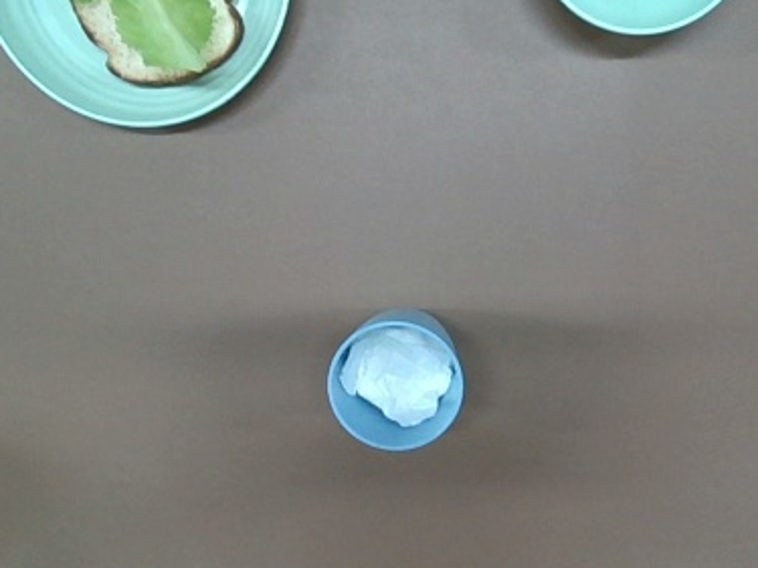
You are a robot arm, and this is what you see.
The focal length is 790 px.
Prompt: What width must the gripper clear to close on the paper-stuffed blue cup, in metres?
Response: 0.086

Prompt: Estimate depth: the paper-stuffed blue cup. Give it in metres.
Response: 0.493

